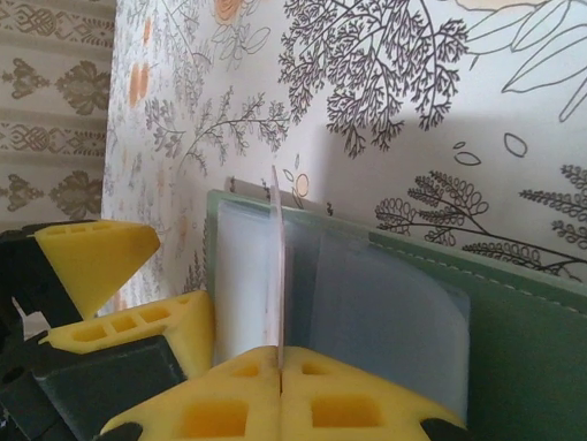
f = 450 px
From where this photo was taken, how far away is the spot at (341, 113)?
~12.6 centimetres
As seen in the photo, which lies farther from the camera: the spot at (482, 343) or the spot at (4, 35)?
The spot at (4, 35)
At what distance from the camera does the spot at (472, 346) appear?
~8.4 centimetres
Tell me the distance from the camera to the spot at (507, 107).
~8.3 centimetres
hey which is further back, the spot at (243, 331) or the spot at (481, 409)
The spot at (243, 331)
